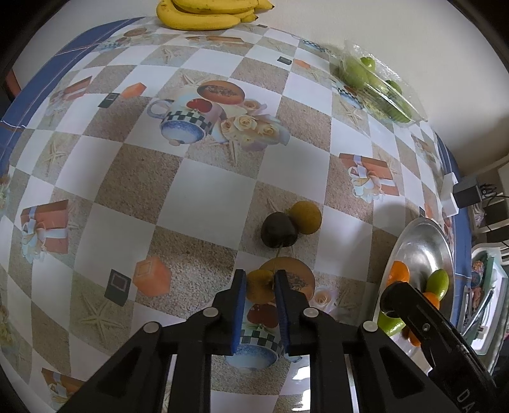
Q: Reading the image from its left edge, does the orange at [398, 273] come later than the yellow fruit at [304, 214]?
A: yes
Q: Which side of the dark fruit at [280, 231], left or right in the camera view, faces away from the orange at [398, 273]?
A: left
